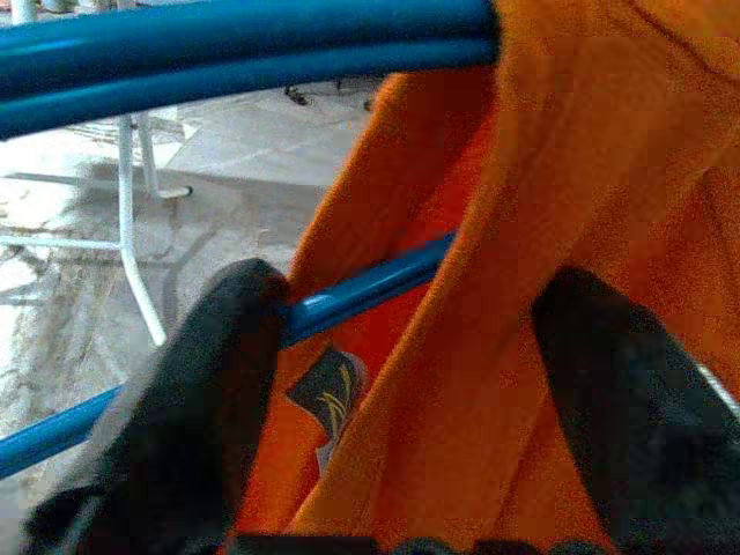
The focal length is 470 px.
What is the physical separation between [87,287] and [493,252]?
1.053 meters

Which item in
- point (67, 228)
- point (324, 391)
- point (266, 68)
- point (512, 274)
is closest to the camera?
point (266, 68)

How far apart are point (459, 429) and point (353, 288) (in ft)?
0.135

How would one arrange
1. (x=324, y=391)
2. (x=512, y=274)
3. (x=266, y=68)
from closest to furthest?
(x=266, y=68) < (x=512, y=274) < (x=324, y=391)

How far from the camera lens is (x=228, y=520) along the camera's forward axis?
0.067 m

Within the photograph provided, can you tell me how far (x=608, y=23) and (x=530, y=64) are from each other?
0.047 feet

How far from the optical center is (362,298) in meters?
0.091

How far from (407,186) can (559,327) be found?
0.123ft

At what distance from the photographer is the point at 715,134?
0.078m

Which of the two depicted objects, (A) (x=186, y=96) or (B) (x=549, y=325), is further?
(B) (x=549, y=325)

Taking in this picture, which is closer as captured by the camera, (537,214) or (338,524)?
(537,214)

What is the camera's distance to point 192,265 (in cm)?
103.9

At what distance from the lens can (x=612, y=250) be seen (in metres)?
0.089

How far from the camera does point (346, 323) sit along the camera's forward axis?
10.4cm

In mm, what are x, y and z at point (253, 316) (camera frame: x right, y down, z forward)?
(-19, 7, 79)

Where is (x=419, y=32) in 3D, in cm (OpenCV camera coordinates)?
(0.7, -3.1, 6.2)

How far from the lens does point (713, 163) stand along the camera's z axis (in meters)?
0.083

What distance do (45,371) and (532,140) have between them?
1.003 metres

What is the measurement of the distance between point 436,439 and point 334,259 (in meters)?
0.047

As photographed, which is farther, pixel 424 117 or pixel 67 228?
pixel 67 228

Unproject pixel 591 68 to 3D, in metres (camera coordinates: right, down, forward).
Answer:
(0.033, -0.030, 0.070)

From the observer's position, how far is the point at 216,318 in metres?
0.073

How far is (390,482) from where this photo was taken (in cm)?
10.8
